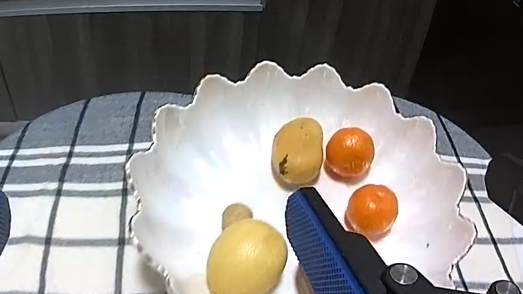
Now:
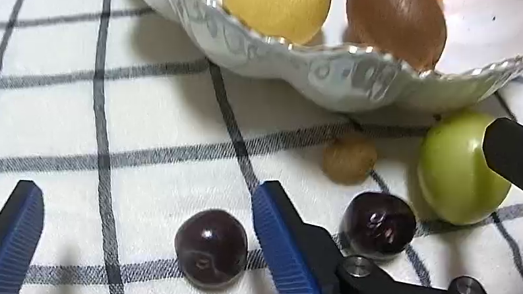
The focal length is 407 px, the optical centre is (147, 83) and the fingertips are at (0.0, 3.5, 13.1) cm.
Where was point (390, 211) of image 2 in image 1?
out of view
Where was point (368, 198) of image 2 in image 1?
out of view
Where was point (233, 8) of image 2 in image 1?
[211, 282]
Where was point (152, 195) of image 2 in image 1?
out of view
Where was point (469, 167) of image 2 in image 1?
out of view
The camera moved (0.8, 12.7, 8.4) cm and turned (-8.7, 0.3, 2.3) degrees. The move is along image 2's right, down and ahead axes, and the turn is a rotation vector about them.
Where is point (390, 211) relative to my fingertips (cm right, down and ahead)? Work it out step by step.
In image 1: out of view, so can't triangulate
Estimated depth ≈ 12.6 cm
Right of the camera ≈ 9.0 cm
Down from the camera ≈ 4.8 cm
Offset = (right, down, depth) − fingertips = (9.0, 4.8, 12.6) − (0.0, 3.5, 13.1) = (9.0, 1.3, -0.5) cm
Would closing now pinch that exact spot? no
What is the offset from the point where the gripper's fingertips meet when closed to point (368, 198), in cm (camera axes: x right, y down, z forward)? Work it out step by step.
In image 1: out of view, so can't triangulate
Estimated depth ≈ 13.5 cm
Right of the camera ≈ 8.5 cm
Down from the camera ≈ 4.4 cm
Offset = (right, down, depth) − fingertips = (8.5, 4.4, 13.5) − (0.0, 3.5, 13.1) = (8.5, 0.9, 0.4) cm
Would closing now pinch that exact spot? no
